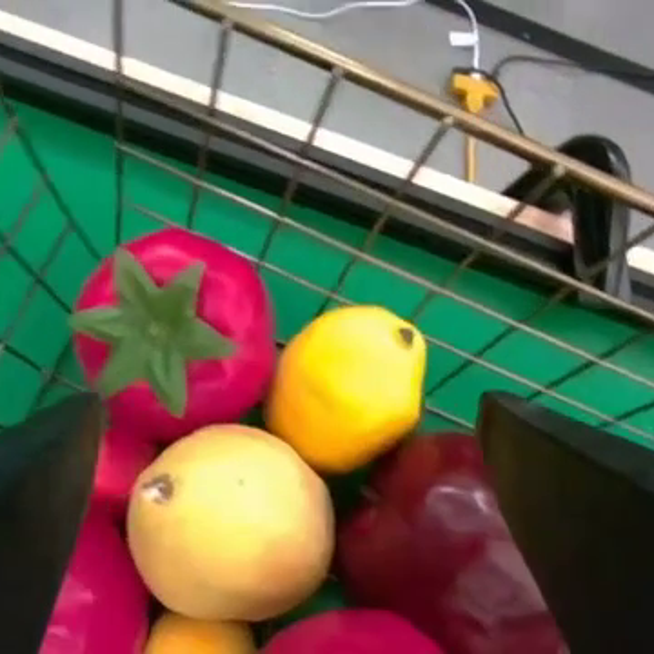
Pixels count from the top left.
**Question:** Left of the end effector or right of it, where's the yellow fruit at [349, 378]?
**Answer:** Right

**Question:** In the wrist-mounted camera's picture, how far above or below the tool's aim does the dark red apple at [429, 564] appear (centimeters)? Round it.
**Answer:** Down 7 cm

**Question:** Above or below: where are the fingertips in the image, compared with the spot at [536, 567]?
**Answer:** Above

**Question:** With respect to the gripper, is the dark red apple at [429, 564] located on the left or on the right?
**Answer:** Right

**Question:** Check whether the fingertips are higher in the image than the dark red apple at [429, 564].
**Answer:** Yes

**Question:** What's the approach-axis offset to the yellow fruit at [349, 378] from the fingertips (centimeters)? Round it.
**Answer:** 7 cm

